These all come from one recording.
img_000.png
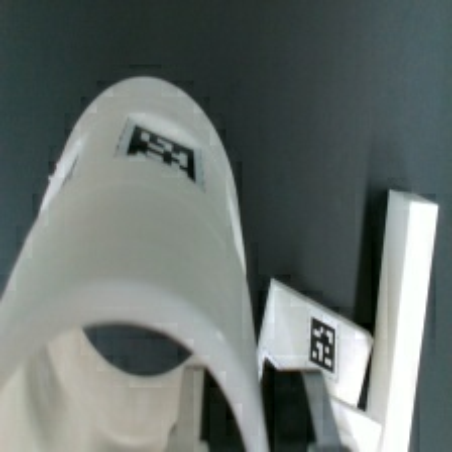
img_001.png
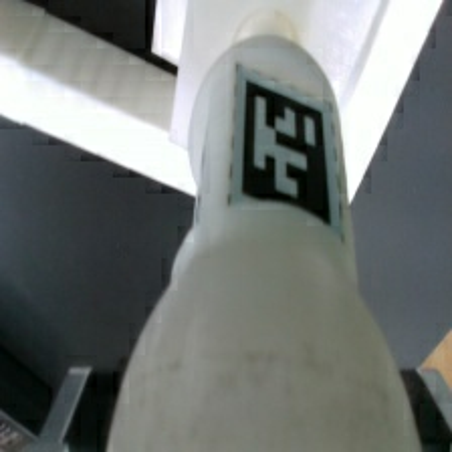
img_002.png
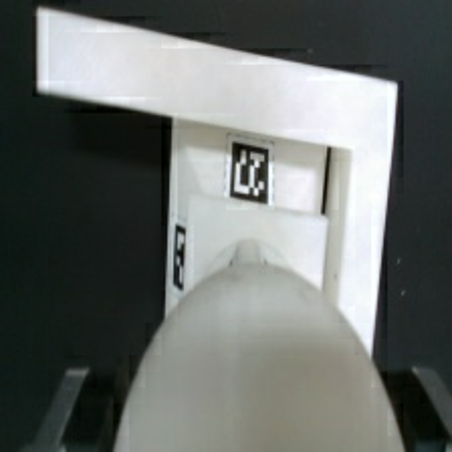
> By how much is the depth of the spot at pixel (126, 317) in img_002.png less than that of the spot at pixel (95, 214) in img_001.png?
31 millimeters
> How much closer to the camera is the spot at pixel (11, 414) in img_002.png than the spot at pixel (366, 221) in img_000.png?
57 millimeters
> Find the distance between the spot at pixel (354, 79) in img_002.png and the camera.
155 millimeters
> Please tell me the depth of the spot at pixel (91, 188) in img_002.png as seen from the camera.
187 millimeters
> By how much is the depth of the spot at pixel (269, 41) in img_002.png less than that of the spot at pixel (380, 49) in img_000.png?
63 millimeters
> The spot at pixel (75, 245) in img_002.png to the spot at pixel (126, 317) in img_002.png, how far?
38 millimeters
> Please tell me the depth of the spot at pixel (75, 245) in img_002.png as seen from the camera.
190 millimeters
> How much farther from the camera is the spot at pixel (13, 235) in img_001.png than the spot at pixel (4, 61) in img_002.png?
60 millimeters
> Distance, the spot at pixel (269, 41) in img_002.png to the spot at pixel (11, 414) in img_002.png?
205 millimeters
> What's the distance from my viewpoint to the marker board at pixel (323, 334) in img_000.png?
251 millimeters
